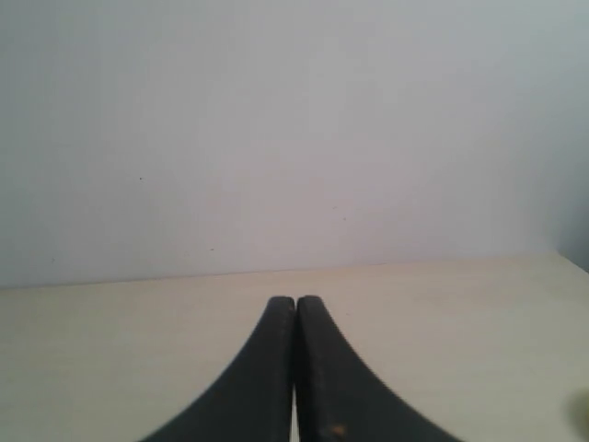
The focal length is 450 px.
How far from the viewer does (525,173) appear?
2.281 ft

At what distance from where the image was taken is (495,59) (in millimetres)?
635

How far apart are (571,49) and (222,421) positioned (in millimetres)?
736

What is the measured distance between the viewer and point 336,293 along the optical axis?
647mm

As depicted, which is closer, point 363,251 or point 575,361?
point 575,361

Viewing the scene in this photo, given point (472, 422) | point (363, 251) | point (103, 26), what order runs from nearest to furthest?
point (472, 422)
point (103, 26)
point (363, 251)

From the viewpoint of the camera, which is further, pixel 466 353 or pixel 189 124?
pixel 189 124

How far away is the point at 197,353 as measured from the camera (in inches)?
20.83

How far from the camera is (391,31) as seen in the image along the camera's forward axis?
0.617 m

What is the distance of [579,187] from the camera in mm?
707

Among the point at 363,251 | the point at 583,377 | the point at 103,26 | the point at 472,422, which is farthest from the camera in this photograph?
the point at 363,251

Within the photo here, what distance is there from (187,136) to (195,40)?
132 millimetres

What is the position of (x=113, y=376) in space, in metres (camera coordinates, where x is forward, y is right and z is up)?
(0.498, -0.195, -0.188)

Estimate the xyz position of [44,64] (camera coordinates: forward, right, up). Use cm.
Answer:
(61.4, -33.3, 18.5)

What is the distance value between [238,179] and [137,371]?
11.69 inches

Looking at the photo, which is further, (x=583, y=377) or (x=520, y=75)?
(x=520, y=75)

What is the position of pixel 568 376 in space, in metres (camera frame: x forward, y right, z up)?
(0.464, 0.279, -0.176)

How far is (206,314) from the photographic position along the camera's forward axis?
2.007 feet

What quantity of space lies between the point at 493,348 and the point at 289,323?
49.0cm

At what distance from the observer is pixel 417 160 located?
68.1 centimetres

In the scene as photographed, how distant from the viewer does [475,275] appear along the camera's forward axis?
68.2 centimetres

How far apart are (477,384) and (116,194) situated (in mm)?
536

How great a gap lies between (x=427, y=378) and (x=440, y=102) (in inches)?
14.94
